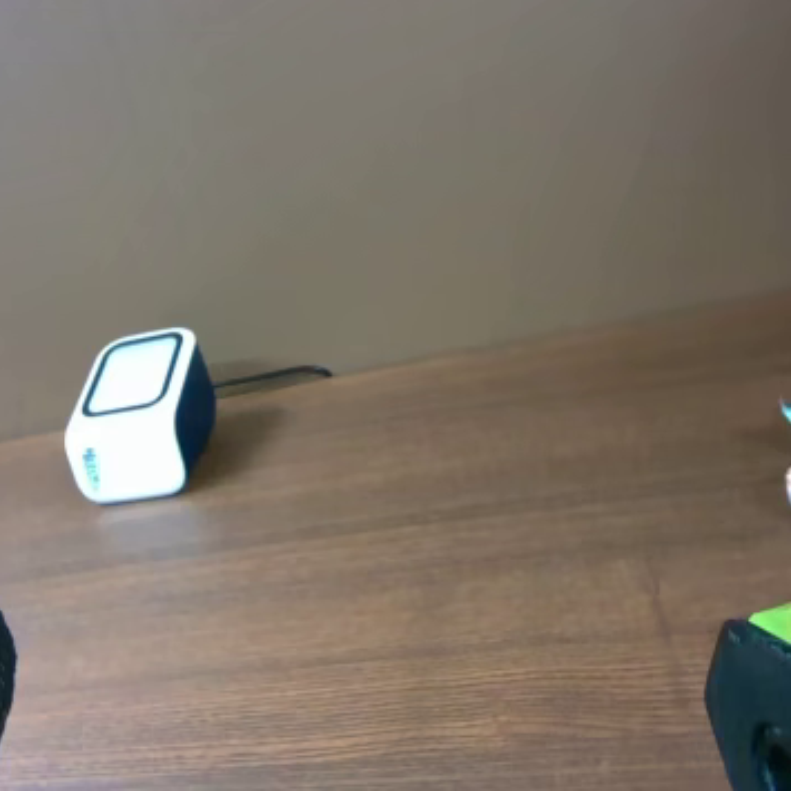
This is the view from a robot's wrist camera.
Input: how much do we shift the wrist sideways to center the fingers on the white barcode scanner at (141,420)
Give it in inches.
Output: left: 6
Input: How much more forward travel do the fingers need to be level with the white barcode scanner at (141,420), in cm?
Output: 38
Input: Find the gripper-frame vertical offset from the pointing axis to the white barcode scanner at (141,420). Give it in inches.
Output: down: 6
